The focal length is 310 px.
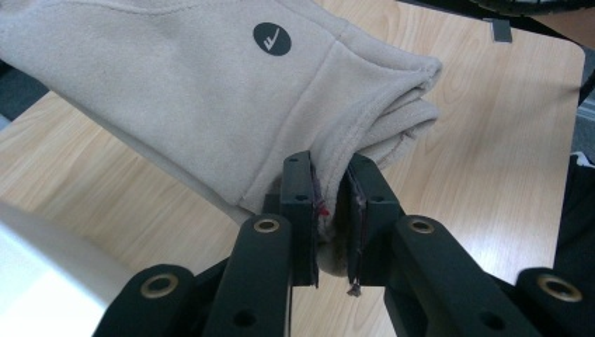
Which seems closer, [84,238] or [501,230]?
[501,230]

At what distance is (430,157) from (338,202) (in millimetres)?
253

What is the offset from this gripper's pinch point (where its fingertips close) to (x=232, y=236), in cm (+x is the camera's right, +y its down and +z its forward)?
(-7.1, 5.7, 17.5)

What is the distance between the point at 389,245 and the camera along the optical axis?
0.078 m

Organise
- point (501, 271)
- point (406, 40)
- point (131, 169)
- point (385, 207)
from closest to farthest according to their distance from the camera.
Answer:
1. point (385, 207)
2. point (501, 271)
3. point (131, 169)
4. point (406, 40)

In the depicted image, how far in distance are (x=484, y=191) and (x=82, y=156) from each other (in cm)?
43.5

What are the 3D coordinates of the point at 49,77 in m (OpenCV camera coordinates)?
(-0.093, -0.034, 0.114)

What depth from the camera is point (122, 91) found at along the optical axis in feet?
0.386

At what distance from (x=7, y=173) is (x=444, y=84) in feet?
1.697

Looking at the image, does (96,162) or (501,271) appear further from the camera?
(96,162)

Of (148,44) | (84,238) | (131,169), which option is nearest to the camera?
(148,44)

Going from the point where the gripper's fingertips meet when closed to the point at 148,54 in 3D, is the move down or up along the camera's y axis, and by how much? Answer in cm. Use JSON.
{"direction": "up", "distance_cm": 5.5}

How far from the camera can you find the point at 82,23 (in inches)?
4.85

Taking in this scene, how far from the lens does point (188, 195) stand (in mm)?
313

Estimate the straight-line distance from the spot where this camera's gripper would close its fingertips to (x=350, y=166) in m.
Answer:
0.018

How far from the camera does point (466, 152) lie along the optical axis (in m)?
0.315

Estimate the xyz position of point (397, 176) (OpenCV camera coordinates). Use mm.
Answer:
(101, 7, 308)

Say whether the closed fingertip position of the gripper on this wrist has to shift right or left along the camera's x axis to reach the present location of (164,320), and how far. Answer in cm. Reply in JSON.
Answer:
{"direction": "left", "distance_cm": 3.1}

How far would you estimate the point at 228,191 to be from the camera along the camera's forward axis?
0.117m

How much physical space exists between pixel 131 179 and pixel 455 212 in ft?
1.092

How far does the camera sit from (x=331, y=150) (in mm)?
99

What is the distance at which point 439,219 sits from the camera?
28.2 cm

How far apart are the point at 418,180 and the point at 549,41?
278mm

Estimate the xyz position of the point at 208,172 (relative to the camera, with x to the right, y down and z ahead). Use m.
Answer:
(-0.034, 0.001, 0.116)

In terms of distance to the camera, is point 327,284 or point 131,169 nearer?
point 327,284

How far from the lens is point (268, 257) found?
61 mm

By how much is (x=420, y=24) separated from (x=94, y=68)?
425 mm
